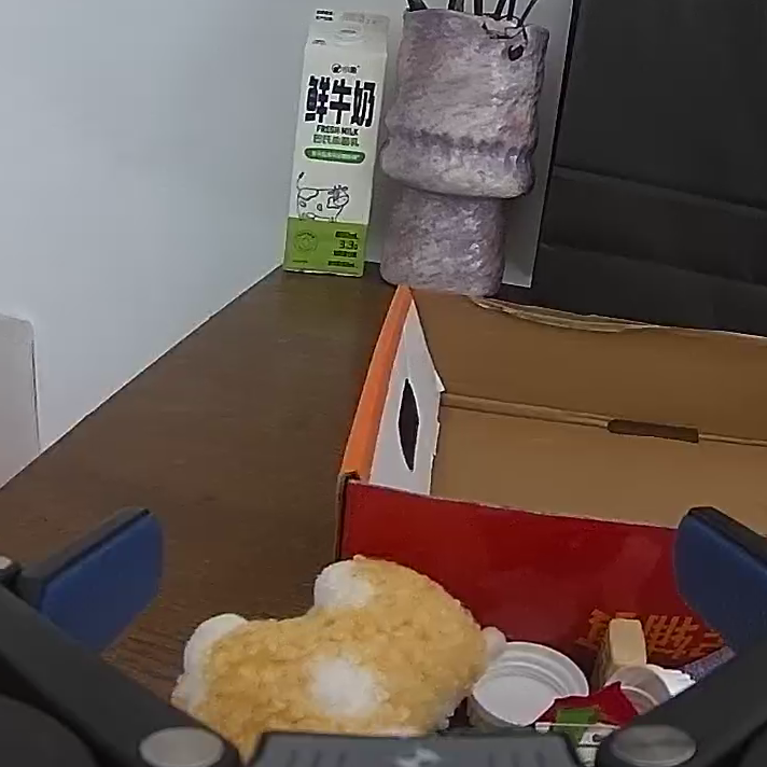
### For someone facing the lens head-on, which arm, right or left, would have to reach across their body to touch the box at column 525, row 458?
Right

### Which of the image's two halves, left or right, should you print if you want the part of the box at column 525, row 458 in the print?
Right

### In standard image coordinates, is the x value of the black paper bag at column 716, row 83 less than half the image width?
No

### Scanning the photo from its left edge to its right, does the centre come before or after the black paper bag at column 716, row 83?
Before

